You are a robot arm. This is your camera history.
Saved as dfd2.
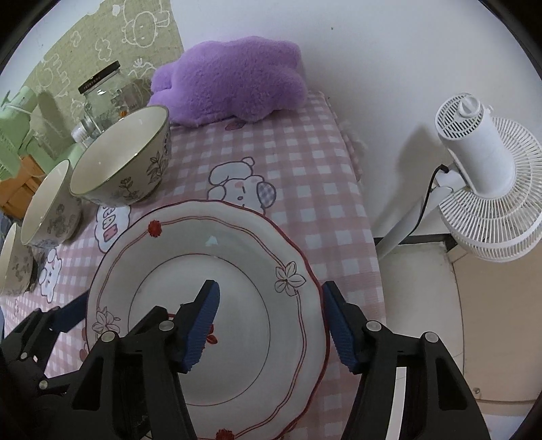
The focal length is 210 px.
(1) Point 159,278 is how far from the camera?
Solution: 147 millimeters
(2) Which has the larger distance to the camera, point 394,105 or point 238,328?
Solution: Point 394,105
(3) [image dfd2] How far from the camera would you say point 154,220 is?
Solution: 143 millimeters
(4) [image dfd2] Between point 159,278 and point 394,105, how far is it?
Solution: 454 millimeters
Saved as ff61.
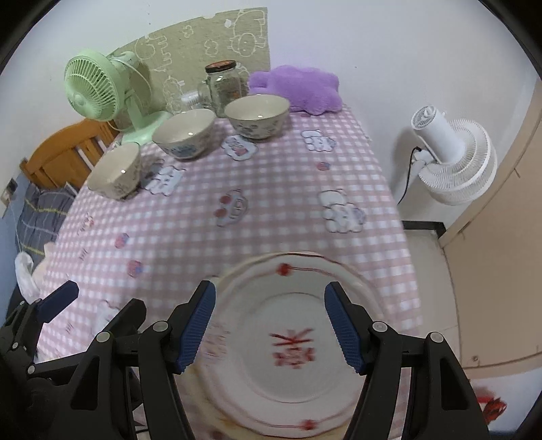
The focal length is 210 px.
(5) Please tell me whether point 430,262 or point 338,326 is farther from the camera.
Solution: Point 430,262
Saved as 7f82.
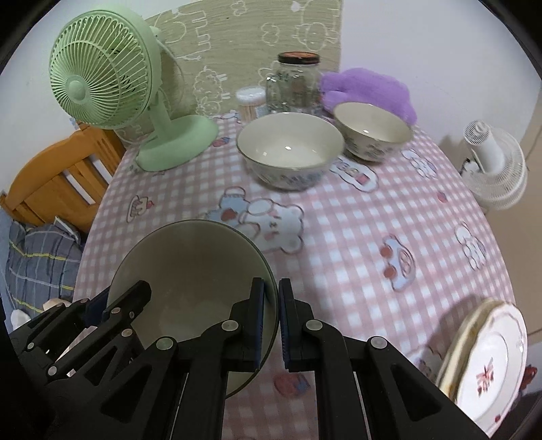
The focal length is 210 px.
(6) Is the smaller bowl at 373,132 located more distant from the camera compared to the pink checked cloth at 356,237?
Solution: Yes
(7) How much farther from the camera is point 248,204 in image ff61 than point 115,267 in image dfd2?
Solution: 172 millimeters
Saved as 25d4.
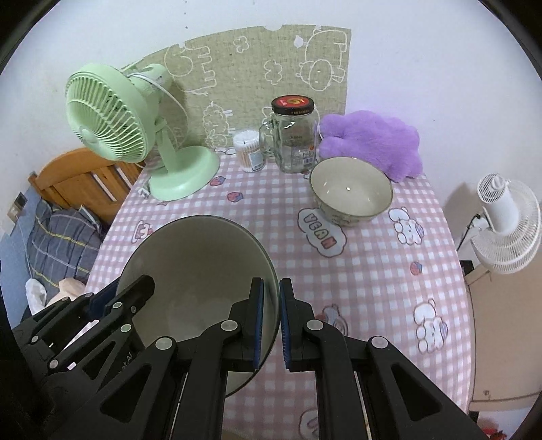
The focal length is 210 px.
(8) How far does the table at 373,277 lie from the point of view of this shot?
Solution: 268 millimeters
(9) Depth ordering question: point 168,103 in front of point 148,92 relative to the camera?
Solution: No
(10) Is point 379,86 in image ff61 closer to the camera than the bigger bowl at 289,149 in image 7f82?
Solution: No
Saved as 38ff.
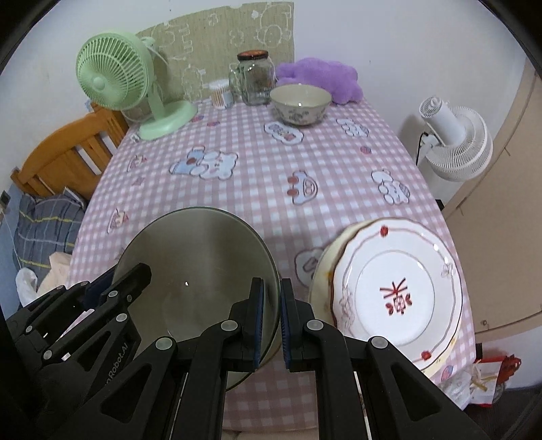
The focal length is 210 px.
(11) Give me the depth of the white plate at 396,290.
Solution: 203 millimeters
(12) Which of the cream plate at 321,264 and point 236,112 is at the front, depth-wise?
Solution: The cream plate at 321,264
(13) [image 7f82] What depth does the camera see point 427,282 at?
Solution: 190 millimeters
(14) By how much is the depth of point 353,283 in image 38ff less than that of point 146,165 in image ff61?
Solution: 181 millimeters
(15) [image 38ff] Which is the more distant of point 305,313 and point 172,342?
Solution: Point 305,313
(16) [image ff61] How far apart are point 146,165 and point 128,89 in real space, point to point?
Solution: 236 millimeters
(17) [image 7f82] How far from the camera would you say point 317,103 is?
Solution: 316 millimeters
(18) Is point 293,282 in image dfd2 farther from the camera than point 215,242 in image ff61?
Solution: No
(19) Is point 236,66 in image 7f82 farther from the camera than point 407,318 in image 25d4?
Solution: Yes
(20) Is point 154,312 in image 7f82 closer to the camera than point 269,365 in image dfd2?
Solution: No
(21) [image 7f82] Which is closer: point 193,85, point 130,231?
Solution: Point 130,231
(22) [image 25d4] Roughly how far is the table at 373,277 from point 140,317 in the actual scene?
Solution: 284 millimeters
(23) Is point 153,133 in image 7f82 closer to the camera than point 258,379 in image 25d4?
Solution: No
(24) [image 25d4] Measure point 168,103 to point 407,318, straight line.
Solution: 615 millimeters
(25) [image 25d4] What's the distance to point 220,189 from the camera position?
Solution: 393 millimeters
